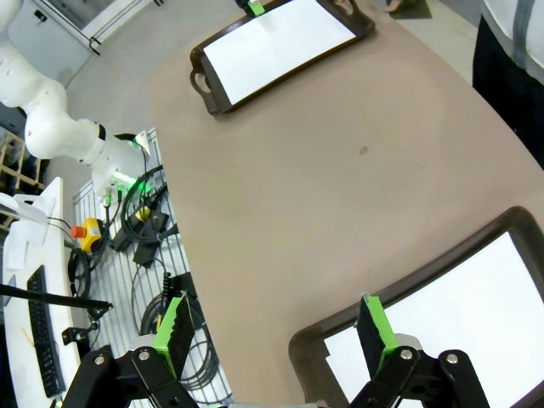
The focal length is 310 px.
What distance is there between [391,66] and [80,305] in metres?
0.819

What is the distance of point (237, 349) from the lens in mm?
443

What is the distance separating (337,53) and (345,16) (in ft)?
0.409

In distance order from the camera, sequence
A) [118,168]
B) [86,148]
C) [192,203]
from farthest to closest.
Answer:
[118,168] > [86,148] > [192,203]

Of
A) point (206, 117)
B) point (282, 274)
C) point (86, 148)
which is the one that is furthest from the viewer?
point (86, 148)

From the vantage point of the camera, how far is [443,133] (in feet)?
1.394

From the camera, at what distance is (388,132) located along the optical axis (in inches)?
18.19

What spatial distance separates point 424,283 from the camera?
14.58 inches

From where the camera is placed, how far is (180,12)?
268.1 cm

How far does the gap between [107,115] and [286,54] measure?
8.328 ft

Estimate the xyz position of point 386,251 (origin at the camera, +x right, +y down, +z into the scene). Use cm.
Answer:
(15.8, 5.4, 40.9)

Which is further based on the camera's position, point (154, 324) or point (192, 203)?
point (154, 324)

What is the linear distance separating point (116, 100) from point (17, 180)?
52.07 inches

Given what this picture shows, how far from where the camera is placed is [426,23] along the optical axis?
59.24 inches

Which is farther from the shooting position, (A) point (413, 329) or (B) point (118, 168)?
(B) point (118, 168)

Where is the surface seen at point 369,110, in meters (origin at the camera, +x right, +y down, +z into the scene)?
(0.163, -0.175, 0.488)

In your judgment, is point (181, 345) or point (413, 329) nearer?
point (181, 345)

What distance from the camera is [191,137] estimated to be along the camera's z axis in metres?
0.628

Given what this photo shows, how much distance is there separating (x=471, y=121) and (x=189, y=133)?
553 mm

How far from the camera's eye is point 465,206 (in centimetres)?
38.1

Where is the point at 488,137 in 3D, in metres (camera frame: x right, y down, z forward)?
(0.340, -0.120, 0.392)

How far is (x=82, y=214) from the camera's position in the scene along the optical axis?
92.7cm

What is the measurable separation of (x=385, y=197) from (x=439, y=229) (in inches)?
3.68
